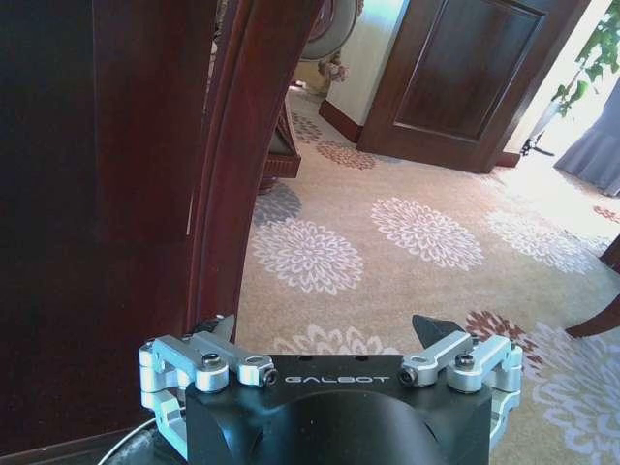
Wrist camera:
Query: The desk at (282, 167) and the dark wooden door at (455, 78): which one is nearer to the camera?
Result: the desk
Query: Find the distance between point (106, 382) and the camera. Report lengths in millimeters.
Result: about 563 millimeters
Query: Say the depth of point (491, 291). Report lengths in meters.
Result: about 1.158 meters
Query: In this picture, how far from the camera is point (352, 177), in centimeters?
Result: about 152.6 centimeters
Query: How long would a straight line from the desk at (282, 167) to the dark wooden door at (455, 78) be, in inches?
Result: about 42.0 inches
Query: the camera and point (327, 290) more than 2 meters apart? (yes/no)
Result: no
